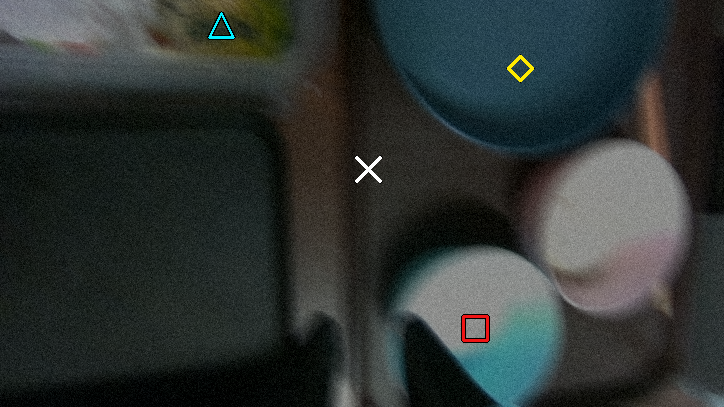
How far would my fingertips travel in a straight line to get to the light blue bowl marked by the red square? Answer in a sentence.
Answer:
Right now, the light blue bowl marked by the red square is 215 millimetres from the gripper tips.
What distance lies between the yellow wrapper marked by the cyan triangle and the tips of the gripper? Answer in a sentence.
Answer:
The gap from the gripper tips to the yellow wrapper marked by the cyan triangle is around 198 millimetres.
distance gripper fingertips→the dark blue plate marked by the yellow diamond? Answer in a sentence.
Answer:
From the end effector fingertips to the dark blue plate marked by the yellow diamond it is 251 millimetres.
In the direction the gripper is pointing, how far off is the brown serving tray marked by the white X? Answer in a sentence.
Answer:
The remaining forward travel before the fingers are even with the brown serving tray marked by the white X is 170 millimetres.
